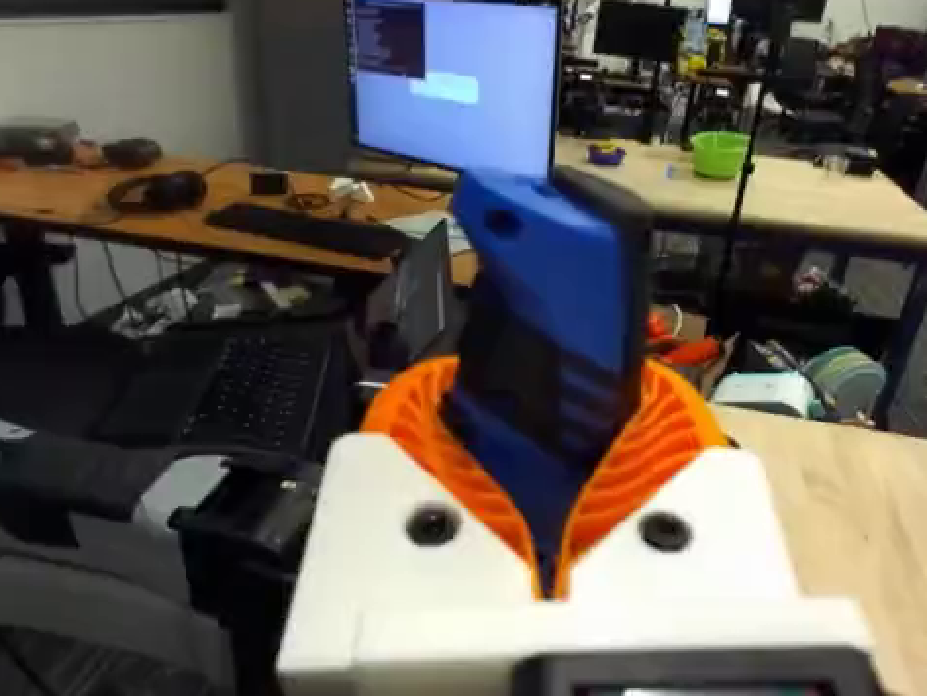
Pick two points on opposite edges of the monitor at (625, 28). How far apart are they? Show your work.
Actual span: about 62.9 cm
Edges: (595, 25), (681, 36)
Span in pixels = sqrt((681 - 595)^2 + (36 - 25)^2) = 87 px
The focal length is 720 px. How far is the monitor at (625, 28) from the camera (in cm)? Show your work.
Distance = focal length * actual span / span in pixels = 720 * 62.9 / 87 = 520.6 cm
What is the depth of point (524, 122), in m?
1.582
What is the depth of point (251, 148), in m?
3.757
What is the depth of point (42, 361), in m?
1.785
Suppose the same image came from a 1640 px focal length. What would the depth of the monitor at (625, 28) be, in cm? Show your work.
Distance = focal length * actual span / span in pixels = 1640 * 62.9 / 87 = 1185.7 cm
